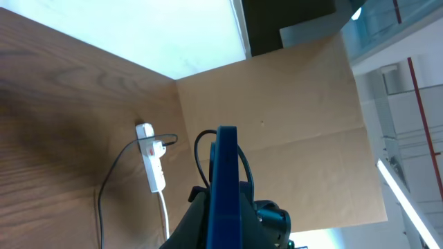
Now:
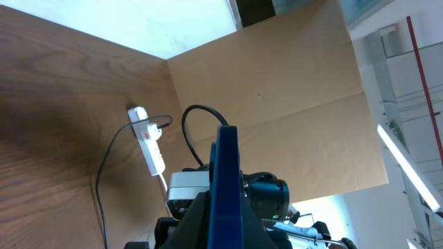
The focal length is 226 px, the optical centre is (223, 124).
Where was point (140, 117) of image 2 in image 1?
[147, 134]
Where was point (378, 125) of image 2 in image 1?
[379, 160]
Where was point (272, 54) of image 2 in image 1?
[278, 83]
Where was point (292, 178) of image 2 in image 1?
[290, 207]
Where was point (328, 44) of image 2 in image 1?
[332, 79]
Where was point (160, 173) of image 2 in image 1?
[160, 190]
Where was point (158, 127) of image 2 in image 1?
[163, 145]
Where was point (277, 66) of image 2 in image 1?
[282, 95]
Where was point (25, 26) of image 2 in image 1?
[56, 43]
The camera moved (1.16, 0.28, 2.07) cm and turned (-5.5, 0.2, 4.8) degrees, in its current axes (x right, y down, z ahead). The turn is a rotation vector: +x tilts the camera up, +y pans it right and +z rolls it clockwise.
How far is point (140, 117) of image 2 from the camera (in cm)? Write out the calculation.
Match in image 1: (147, 134)
Lens distortion: small
With the camera's turn undone = (147, 134) rotated by (5.5, -0.2, -4.8) degrees = (146, 119)
Disparity in x = 146 − 140 = 6 px, too small to triangulate
Estimated depth ≈ 64.4 cm
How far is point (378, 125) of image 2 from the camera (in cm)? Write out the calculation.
Match in image 1: (379, 160)
Lens distortion: small
With the camera's turn undone = (379, 160) rotated by (5.5, -0.2, -4.8) degrees = (378, 125)
Disparity in x = 378 − 378 = 0 px, too small to triangulate
Estimated depth ≈ 306.6 cm
